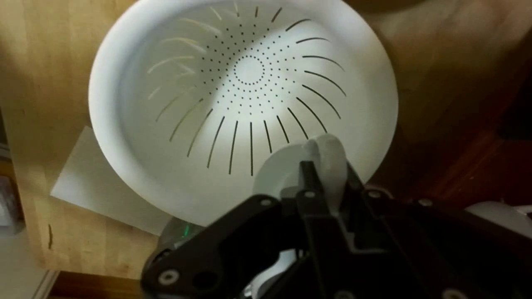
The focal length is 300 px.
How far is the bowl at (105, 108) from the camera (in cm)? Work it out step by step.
True span: about 26.1 cm
Edge pixels: (89, 113), (397, 113)
Span in the image = 397 - 89 = 308 px
Distance = focal length * true span / span in the image = 300 * 26.1 / 308 = 25.4 cm
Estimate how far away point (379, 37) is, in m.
0.384
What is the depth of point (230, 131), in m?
0.423
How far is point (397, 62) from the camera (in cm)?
40.5
